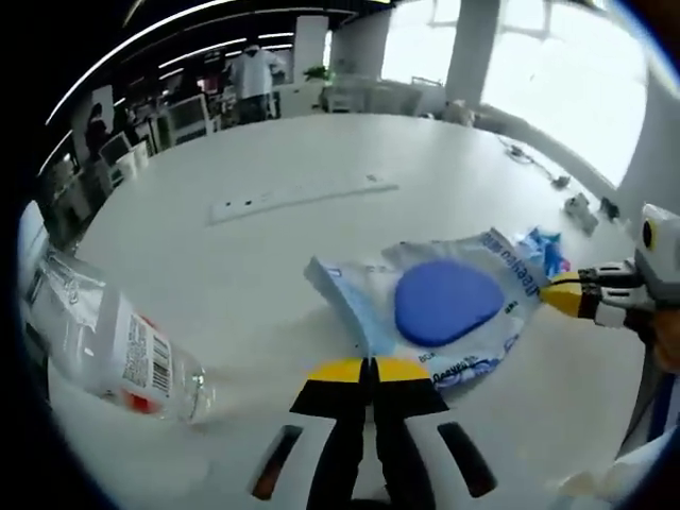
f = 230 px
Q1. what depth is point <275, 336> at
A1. Measured from the camera, point <275, 336> is 16.9 cm away.

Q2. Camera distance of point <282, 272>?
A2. The camera depth at point <282, 272> is 21.4 cm.

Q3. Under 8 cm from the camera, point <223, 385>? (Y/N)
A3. N

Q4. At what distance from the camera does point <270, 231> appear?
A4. Looking through the camera, point <270, 231> is about 25.3 cm away.

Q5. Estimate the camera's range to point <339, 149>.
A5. The camera sees point <339, 149> at a depth of 44.8 cm.

